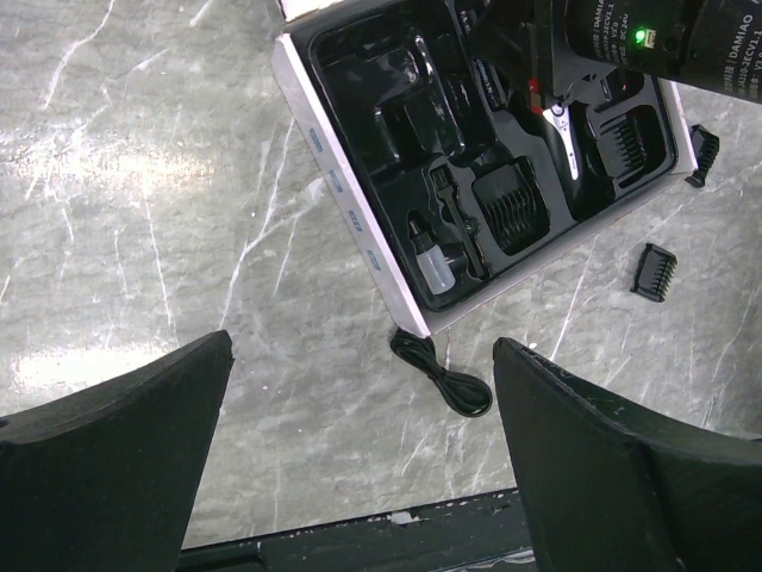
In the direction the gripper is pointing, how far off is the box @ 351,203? The approach depth from the fingertips to the box @ 351,203 is about 153 millimeters.
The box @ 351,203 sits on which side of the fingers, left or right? Horizontally, the box @ 351,203 is offset from the gripper to the left.
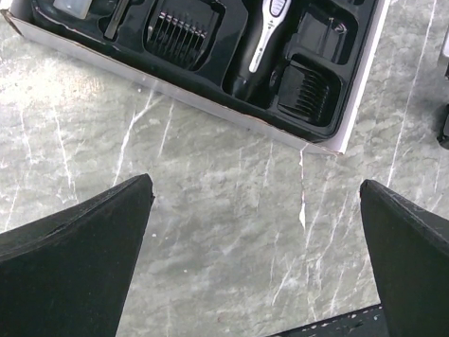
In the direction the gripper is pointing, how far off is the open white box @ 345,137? The approach depth from the fingertips to the open white box is about 134 millimeters.
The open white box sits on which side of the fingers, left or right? Horizontally, the open white box is offset from the gripper to the right.
